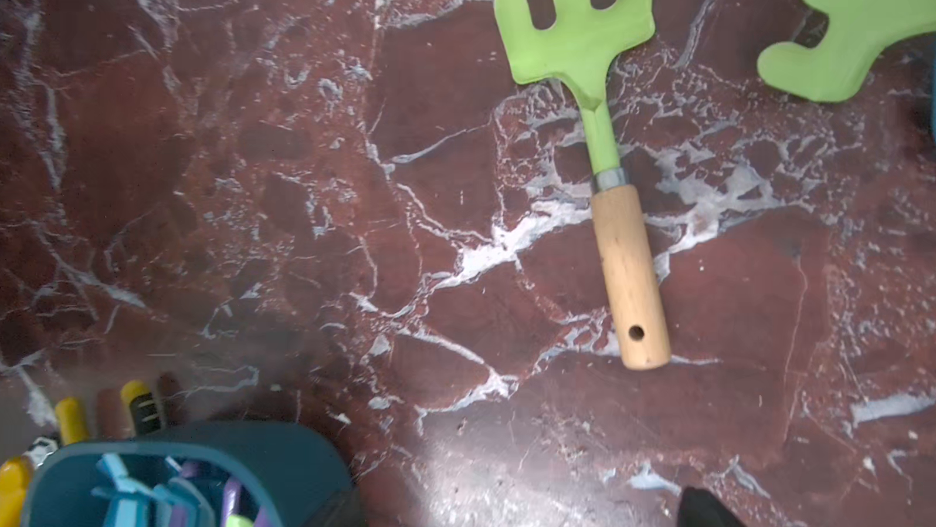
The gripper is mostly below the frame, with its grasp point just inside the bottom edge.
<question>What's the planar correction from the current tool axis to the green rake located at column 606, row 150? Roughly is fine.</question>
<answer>41 mm to the right and 56 mm up</answer>
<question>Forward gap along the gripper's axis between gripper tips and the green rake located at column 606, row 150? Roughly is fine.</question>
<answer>136 mm</answer>
